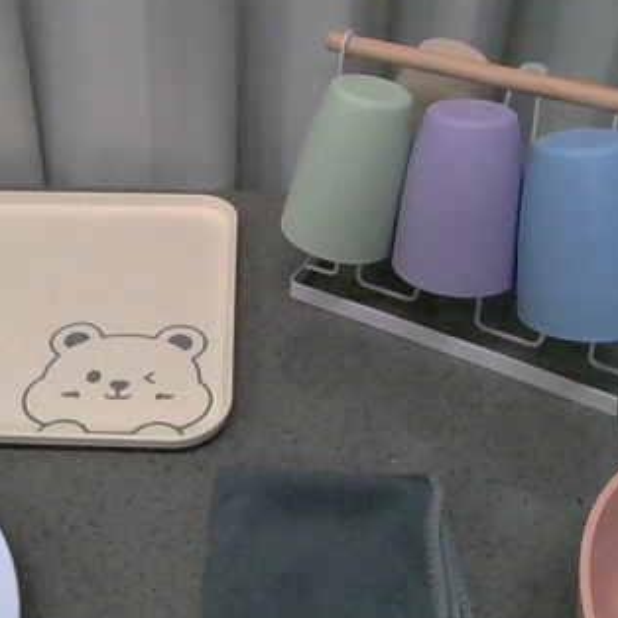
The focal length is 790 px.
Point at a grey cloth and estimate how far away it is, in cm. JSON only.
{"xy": [327, 571], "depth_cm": 37.8}
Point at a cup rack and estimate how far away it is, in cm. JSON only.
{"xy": [540, 79], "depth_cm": 48.8}
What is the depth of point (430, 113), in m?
0.478
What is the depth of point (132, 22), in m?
0.632
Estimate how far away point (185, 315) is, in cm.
56.2
